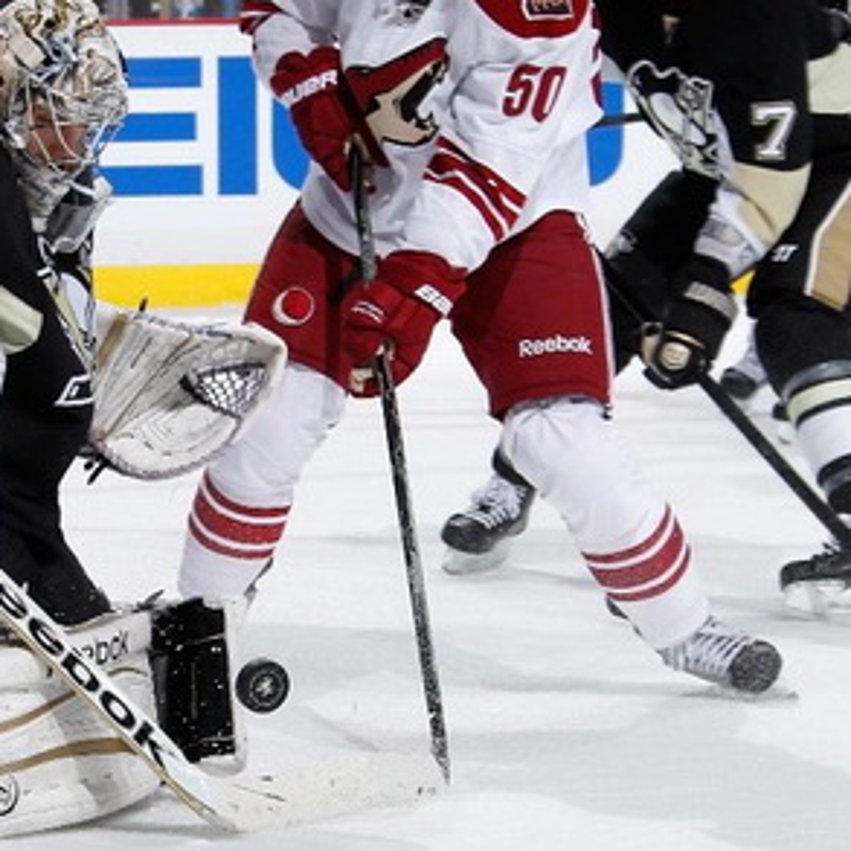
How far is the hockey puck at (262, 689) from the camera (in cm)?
638.3
